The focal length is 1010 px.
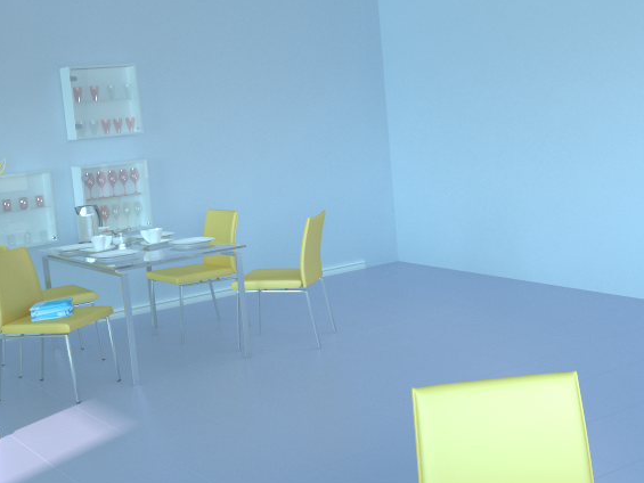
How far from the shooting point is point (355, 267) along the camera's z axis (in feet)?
25.4

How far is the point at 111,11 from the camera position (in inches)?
257

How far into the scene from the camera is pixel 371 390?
453cm

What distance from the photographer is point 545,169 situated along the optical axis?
252 inches

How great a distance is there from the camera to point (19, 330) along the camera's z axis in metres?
4.80

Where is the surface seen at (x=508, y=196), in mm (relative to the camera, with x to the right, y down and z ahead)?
(1252, -302, 6737)

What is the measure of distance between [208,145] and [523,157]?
215 centimetres

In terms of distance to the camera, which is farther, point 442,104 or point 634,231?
point 442,104

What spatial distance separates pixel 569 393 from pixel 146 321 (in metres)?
4.72

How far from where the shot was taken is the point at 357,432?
13.1ft

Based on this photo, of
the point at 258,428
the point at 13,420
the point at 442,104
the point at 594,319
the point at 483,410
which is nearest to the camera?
the point at 483,410

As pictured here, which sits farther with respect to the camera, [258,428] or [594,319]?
[594,319]

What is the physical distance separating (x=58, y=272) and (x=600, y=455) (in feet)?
13.1

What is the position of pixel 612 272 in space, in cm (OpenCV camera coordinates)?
(174, 19, 604)

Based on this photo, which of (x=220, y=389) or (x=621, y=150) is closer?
(x=220, y=389)

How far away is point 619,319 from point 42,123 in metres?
3.65

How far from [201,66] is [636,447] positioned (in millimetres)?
4326

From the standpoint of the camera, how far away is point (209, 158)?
699 cm

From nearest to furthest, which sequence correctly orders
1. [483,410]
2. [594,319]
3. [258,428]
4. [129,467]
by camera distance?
[483,410]
[129,467]
[258,428]
[594,319]

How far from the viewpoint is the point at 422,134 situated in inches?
294

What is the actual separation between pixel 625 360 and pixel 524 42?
8.29 feet

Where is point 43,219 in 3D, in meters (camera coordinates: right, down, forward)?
(-1.70, -0.14, 6.21)

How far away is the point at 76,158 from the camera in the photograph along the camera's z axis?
647 cm
